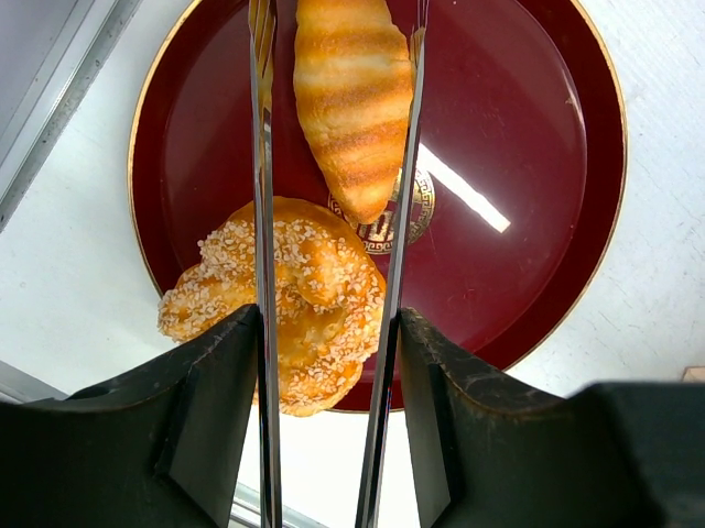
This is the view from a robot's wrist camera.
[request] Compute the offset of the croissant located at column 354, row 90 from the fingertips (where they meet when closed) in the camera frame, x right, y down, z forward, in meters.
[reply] (0.010, -0.103, 0.060)
